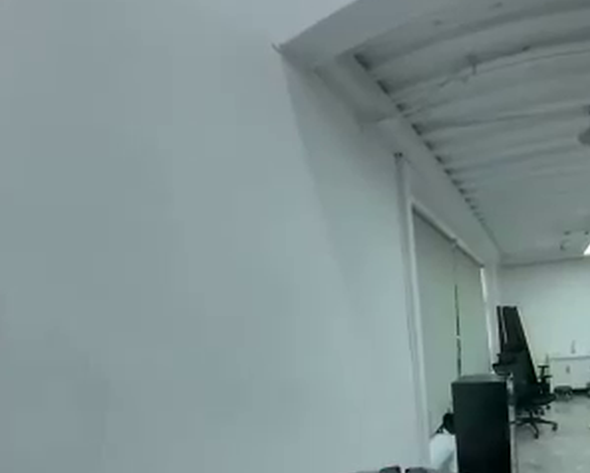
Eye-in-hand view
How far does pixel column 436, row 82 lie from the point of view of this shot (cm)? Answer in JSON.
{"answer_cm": 170.6}
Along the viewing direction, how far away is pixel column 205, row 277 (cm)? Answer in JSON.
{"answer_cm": 89.1}
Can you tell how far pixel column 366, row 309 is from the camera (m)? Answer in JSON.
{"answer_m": 1.420}
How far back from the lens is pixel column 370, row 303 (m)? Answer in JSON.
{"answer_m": 1.467}
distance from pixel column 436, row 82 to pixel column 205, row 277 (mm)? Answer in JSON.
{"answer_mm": 1715}
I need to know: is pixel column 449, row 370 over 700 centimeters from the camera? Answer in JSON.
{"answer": false}
